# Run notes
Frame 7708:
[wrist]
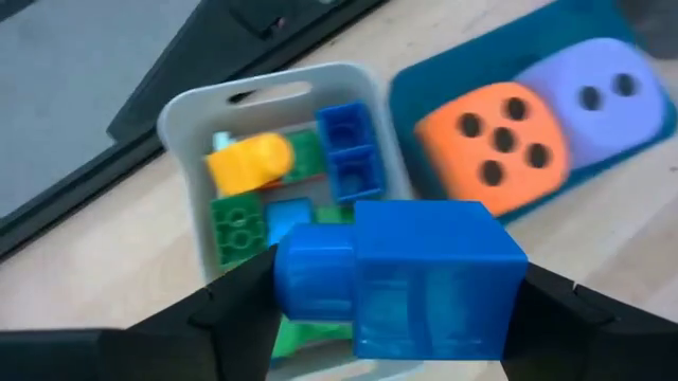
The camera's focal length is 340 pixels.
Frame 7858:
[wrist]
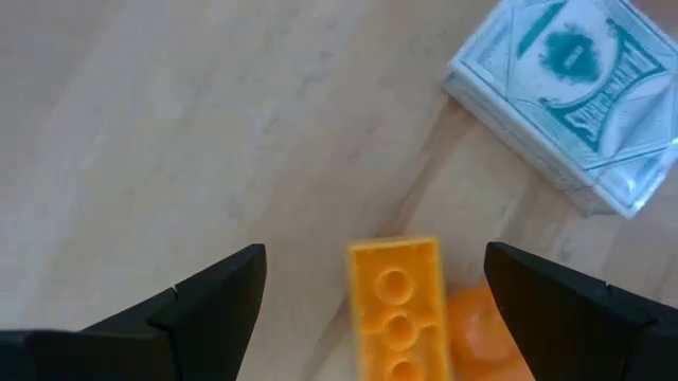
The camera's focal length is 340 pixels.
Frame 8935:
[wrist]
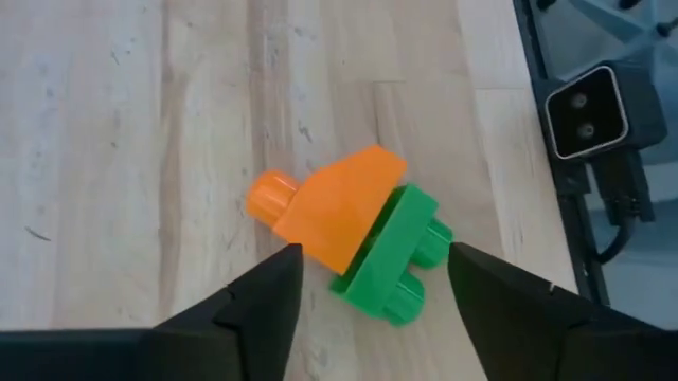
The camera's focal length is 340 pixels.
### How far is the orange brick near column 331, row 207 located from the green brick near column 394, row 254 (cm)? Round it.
About 4 cm

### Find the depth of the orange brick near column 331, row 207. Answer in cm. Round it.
About 16 cm

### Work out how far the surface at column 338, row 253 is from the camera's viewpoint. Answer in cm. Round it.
About 15 cm

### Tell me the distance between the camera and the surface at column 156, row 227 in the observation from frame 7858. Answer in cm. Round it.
About 14 cm

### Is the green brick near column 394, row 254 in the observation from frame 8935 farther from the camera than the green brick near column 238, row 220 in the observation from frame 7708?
No

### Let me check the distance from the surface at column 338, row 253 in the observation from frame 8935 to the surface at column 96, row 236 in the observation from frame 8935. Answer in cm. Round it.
About 12 cm

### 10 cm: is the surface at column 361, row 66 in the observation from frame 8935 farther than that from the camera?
Yes

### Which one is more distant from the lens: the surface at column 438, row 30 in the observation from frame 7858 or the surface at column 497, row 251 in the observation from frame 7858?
The surface at column 438, row 30 in the observation from frame 7858

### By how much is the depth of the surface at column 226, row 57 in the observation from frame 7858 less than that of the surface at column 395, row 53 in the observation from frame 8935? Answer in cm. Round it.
7 cm

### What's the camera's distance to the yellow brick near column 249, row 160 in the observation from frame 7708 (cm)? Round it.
About 22 cm

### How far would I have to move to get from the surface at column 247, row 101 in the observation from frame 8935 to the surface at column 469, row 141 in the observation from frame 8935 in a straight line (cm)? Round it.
About 13 cm

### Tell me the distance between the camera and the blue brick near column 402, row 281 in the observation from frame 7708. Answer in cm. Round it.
About 8 cm

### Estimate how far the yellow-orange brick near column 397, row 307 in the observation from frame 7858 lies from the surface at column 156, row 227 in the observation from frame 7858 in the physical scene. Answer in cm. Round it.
About 10 cm

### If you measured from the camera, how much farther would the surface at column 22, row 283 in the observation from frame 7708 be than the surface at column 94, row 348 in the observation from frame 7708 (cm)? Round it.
About 23 cm

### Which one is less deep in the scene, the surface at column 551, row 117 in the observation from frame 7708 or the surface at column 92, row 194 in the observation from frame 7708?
The surface at column 551, row 117 in the observation from frame 7708

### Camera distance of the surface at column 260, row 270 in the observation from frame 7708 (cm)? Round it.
About 8 cm

